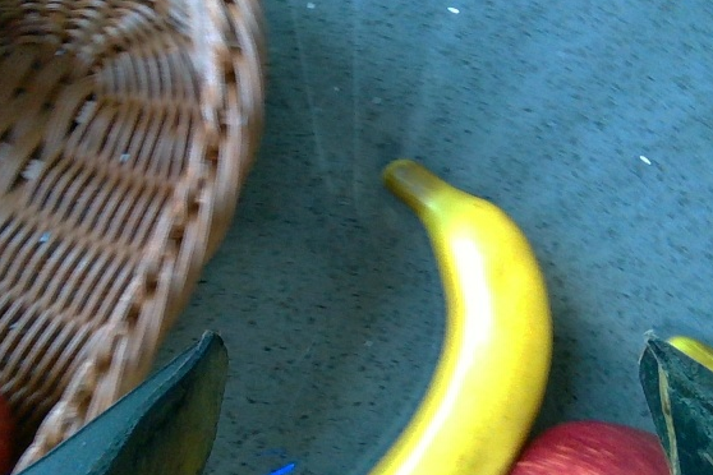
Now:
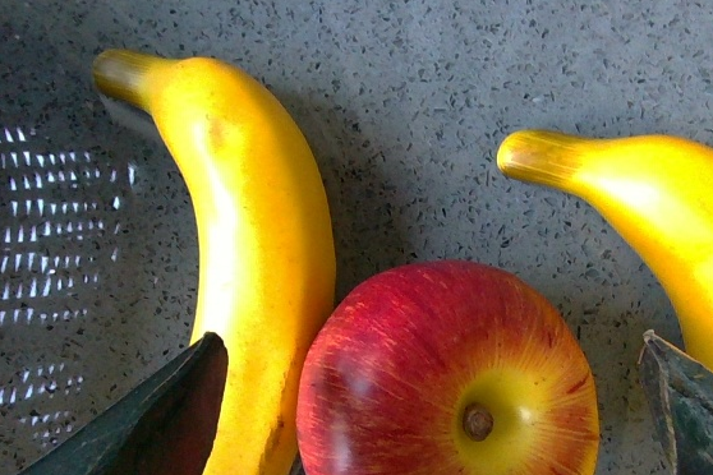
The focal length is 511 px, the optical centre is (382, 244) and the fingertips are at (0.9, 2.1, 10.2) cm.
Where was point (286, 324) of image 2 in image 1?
[511, 434]
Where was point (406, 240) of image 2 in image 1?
[572, 384]
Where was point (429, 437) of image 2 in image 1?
out of view
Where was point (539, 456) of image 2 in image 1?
out of view
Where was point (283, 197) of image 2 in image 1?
[536, 338]
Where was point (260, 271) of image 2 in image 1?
[507, 388]
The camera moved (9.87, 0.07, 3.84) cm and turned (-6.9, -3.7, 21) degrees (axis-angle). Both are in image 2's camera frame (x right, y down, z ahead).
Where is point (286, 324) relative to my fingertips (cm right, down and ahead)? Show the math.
Same point in image 1: (511, 434)
Lens distortion: small
Without the rotation = (511, 434) rotated by (6.9, 3.7, -21) degrees = (590, 308)
Parallax in x = 590 - 286 = 304 px
Pixels from centre = 590 - 382 = 208 px
Depth = (focal length * move right - pixels from centre * move ahead) / parallax = (511 * 9.87 - 208 * 3.84) / 304 = (5043.57 - 798.72) / 304 = 4244.85 / 304 = 14.0 cm
Right of the camera = (x - centre x) * depth / focal length = (286 - 382) * 14.0 / 511 = -2.6 cm
Down from the camera = (y - centre y) * depth / focal length = (324 - 244) * 14.0 / 511 = 2.2 cm
Offset = (right, down, depth) - fingertips = (-2.6, 2.2, 14.0) - (0.9, 2.1, 10.2) = (-3.5, 0.1, 3.8) cm
Is that point where the fingertips would close? no
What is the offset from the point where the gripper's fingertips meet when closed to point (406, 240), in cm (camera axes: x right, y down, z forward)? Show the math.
Same point in image 1: (572, 384)
Lens distortion: small
Without the rotation = (572, 384) rotated by (6.9, 3.7, -21) degrees = (634, 241)
Parallax in x = 634 - 406 = 228 px
Pixels from centre = 634 - 382 = 252 px
Depth = (focal length * move right - pixels from centre * move ahead) / parallax = (511 * 9.87 - 252 * 3.84) / 228 = (5043.57 - 967.68) / 228 = 4075.89 / 228 = 17.9 cm
Right of the camera = (x - centre x) * depth / focal length = (406 - 382) * 17.9 / 511 = 0.8 cm
Down from the camera = (y - centre y) * depth / focal length = (240 - 244) * 17.9 / 511 = -0.1 cm
Offset = (right, down, depth) - fingertips = (0.8, -0.1, 17.9) - (0.9, 2.1, 10.2) = (-0.1, -2.2, 7.7) cm
Is that point where the fingertips would close? no
